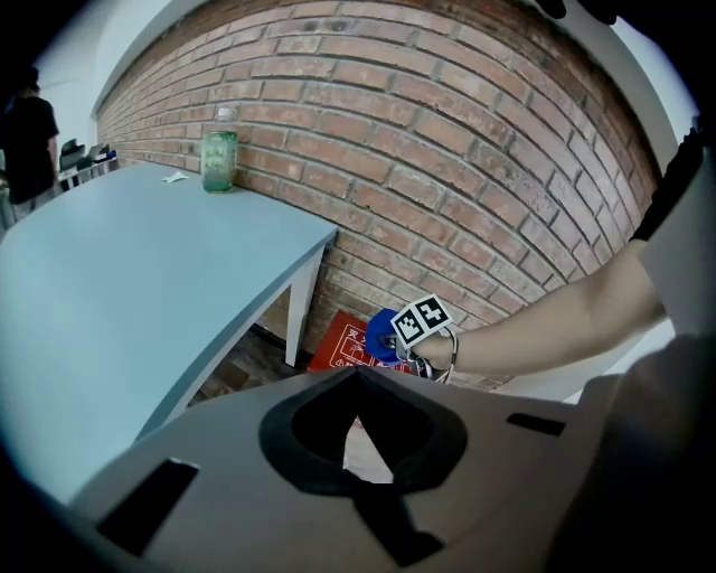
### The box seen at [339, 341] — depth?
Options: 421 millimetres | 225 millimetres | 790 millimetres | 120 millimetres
421 millimetres

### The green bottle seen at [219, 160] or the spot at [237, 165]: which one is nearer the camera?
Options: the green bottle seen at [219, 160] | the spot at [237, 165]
the green bottle seen at [219, 160]

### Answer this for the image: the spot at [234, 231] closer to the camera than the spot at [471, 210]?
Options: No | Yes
Yes

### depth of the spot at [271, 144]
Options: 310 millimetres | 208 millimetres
310 millimetres

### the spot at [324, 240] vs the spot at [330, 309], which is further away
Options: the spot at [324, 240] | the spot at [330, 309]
the spot at [330, 309]

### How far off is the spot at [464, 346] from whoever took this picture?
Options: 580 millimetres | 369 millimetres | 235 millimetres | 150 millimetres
235 millimetres

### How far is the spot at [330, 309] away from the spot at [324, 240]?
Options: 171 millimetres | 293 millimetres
293 millimetres

